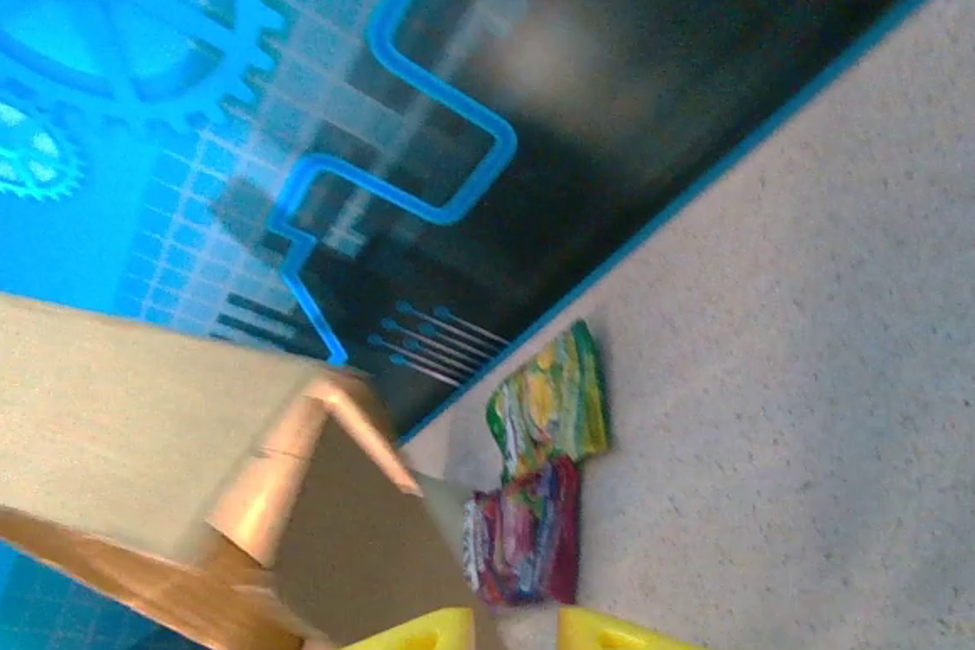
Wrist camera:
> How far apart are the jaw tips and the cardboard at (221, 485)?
0.075 meters
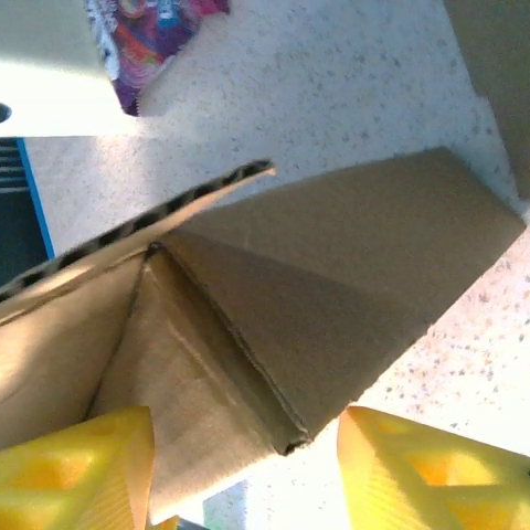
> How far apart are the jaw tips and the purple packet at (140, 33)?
0.313 meters
